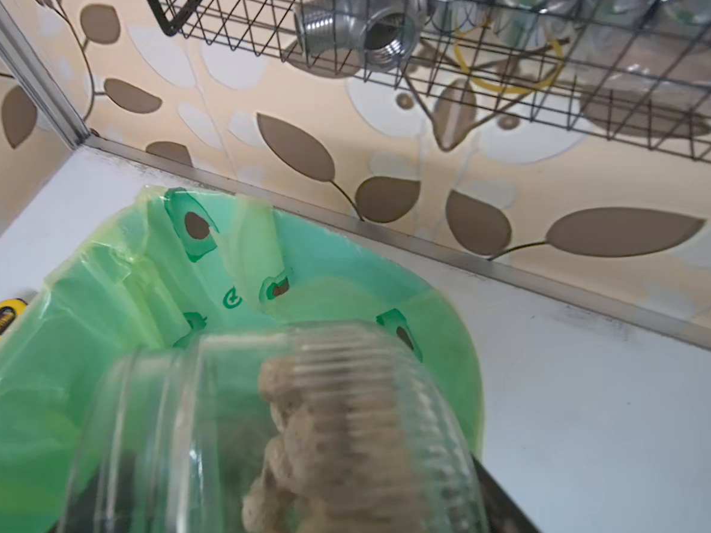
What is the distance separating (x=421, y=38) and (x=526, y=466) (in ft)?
1.22

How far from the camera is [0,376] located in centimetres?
16.6

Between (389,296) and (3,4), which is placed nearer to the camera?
(389,296)

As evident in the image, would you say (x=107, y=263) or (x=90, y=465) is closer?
(x=90, y=465)

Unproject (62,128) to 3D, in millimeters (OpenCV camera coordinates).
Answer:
(-480, -213, 579)

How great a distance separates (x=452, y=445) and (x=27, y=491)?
8.65 inches

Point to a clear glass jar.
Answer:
(274, 484)

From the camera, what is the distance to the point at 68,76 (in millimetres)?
502

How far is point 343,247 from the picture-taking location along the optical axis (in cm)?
20.8

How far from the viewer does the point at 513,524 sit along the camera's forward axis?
78 mm

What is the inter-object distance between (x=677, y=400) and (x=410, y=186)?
12.27 inches

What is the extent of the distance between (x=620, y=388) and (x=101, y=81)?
0.69 m

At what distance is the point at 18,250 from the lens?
0.50m

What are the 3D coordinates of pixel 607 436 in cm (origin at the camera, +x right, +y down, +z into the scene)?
(22.5, 14.4, 42.6)

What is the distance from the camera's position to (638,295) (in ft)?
1.60

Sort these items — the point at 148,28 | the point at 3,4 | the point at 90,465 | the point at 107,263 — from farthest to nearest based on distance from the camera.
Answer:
the point at 3,4 > the point at 148,28 > the point at 107,263 > the point at 90,465

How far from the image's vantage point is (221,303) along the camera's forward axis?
0.28m

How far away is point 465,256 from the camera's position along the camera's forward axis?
1.690ft
